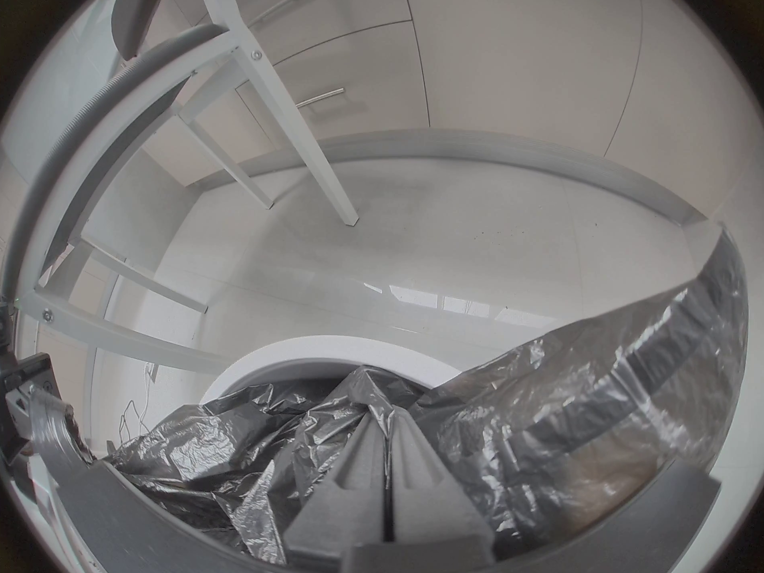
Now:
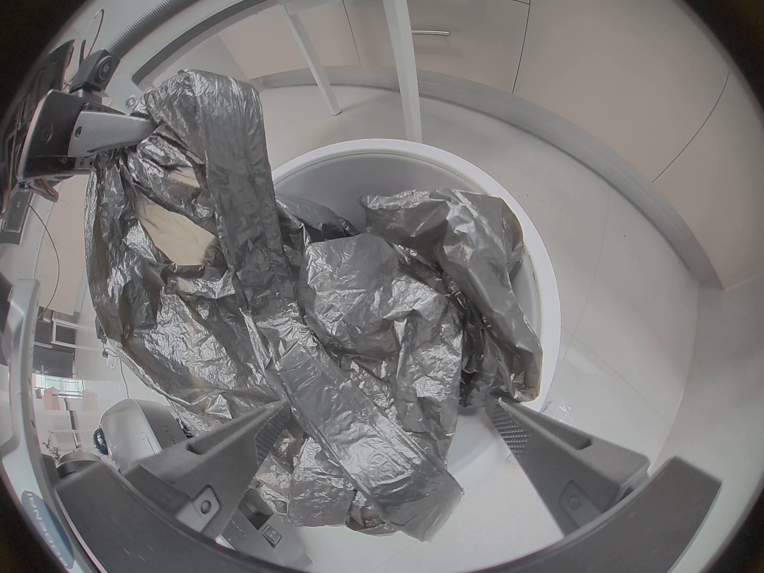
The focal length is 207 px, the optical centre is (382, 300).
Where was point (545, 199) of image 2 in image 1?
[503, 227]
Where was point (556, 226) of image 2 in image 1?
[525, 253]
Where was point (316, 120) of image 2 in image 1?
[254, 219]
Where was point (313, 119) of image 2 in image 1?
[250, 218]
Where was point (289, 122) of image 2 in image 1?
[230, 227]
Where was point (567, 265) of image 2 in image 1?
[551, 291]
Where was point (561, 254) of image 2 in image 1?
[540, 282]
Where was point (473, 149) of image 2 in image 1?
[411, 201]
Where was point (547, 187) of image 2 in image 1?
[500, 211]
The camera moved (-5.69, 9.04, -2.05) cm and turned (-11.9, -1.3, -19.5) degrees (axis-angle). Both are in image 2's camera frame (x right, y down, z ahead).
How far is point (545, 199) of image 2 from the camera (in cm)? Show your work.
In image 1: (503, 227)
Lens distortion: too large to triangulate
Depth by eye: about 34.5 cm
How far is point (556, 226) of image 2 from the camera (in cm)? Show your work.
In image 1: (525, 253)
Lens distortion: too large to triangulate
Depth by eye: about 32.9 cm
